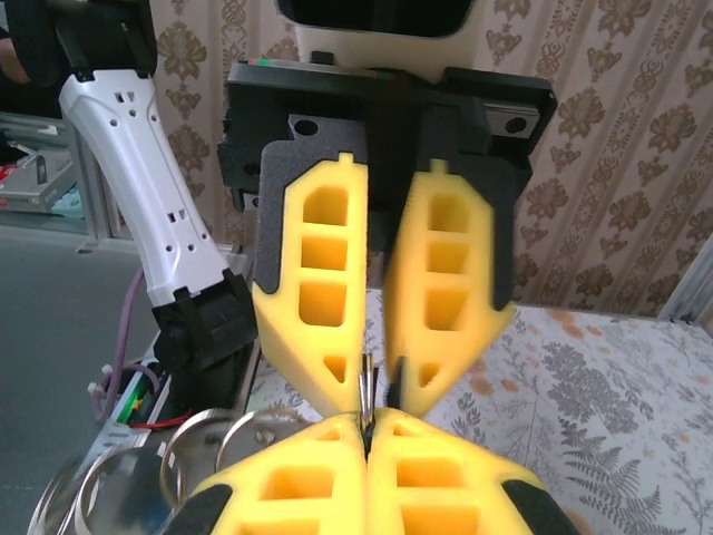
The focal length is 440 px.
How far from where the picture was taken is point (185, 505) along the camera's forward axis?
0.059 metres

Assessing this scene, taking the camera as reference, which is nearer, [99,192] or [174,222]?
[174,222]

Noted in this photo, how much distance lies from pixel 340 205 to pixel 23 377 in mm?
509

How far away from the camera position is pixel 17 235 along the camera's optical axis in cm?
66.9

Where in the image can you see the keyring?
(364,379)

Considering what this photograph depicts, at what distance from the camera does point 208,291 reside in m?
0.386

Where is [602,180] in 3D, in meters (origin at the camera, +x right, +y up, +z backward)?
(0.381, 0.137, -0.678)

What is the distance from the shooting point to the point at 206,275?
0.384 m

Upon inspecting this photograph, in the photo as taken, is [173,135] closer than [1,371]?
No

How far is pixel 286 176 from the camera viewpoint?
0.355 feet

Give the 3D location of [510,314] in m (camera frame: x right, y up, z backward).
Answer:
(0.037, -0.012, -0.106)

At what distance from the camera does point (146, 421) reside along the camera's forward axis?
43.6cm

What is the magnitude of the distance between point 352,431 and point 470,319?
4.1 centimetres

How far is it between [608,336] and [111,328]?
2.314 feet

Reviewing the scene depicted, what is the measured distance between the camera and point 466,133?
4.64 inches

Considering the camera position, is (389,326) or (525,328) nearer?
(389,326)

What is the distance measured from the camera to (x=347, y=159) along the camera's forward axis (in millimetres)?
112

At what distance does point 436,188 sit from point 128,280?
0.611 meters
